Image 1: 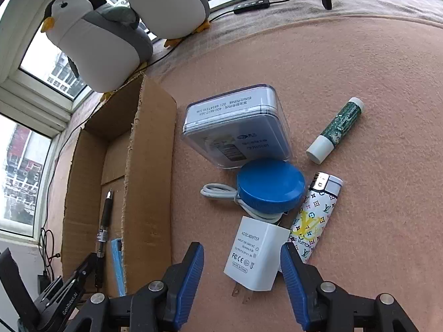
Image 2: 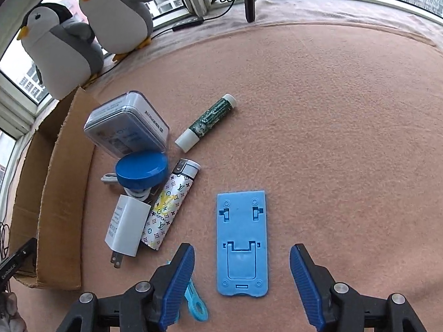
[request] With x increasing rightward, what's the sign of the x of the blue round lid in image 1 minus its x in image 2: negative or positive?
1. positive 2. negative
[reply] 1
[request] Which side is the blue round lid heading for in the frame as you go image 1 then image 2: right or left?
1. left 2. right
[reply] 1
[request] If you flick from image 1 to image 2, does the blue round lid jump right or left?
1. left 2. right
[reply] 1
